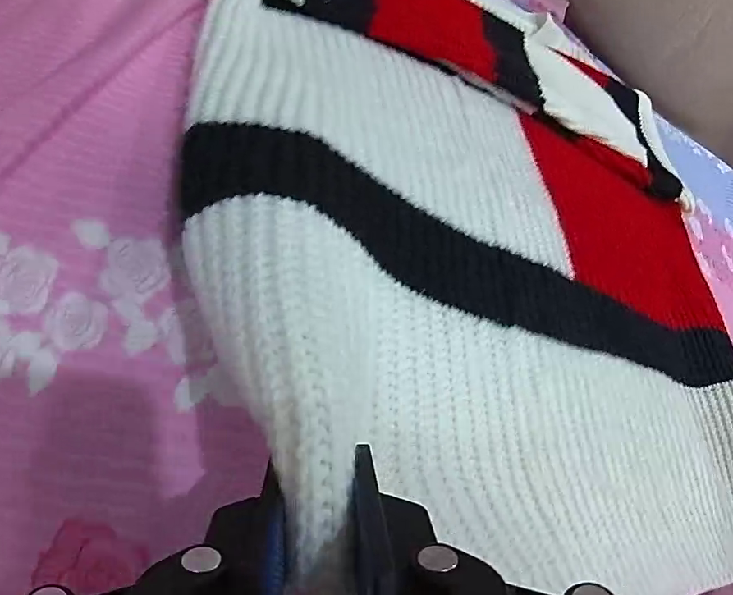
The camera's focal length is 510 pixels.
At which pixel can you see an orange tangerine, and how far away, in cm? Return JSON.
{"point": null, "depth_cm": null}

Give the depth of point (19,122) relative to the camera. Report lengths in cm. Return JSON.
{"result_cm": 14.7}

